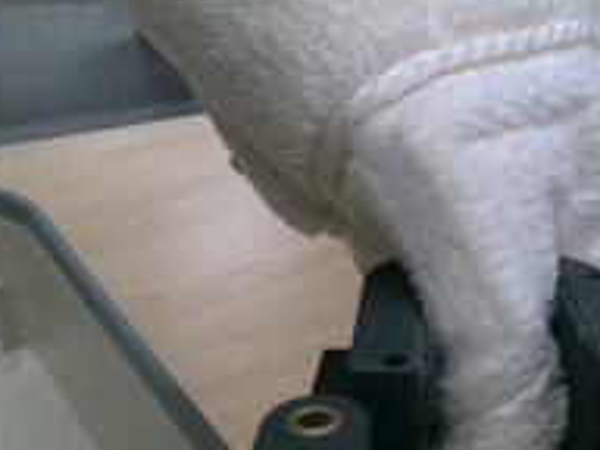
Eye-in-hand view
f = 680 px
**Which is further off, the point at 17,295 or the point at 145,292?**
point at 145,292

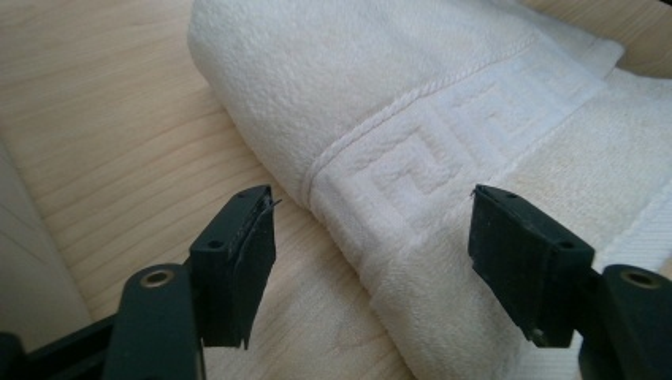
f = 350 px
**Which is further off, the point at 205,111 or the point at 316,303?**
point at 205,111

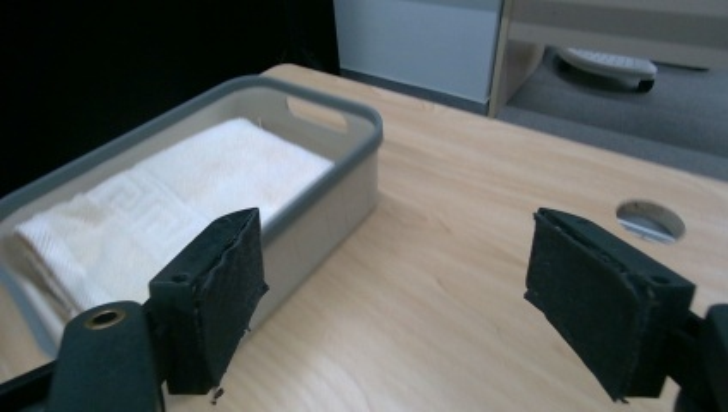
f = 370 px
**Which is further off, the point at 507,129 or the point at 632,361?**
point at 507,129

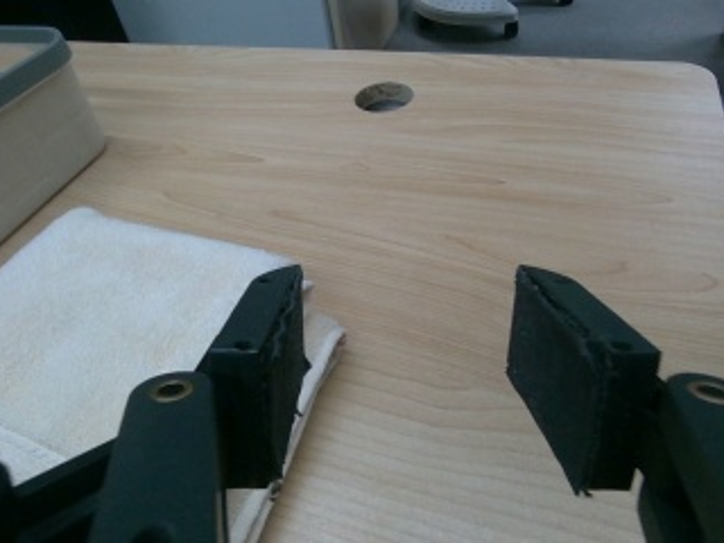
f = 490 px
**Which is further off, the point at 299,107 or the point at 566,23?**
point at 566,23

